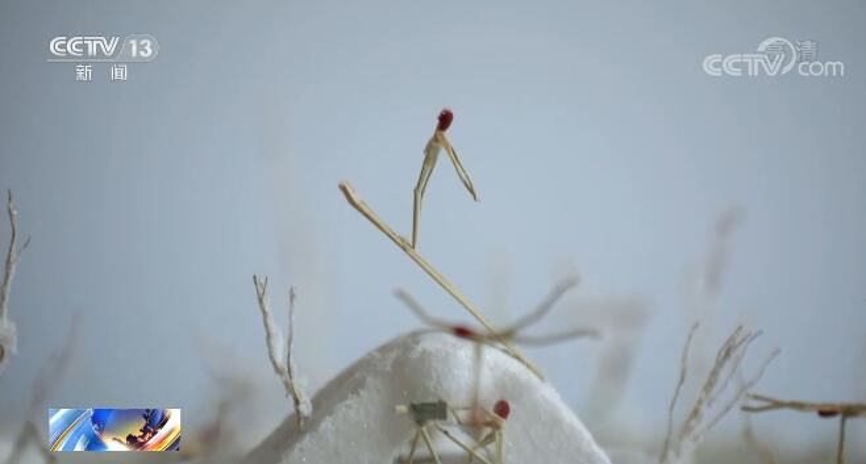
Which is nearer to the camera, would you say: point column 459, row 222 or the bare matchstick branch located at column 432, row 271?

The bare matchstick branch located at column 432, row 271

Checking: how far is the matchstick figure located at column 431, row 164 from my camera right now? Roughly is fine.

32 cm

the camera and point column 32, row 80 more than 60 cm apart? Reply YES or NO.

NO

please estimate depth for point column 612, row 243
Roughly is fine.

43 cm

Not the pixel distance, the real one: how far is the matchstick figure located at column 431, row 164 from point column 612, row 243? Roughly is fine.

12 cm

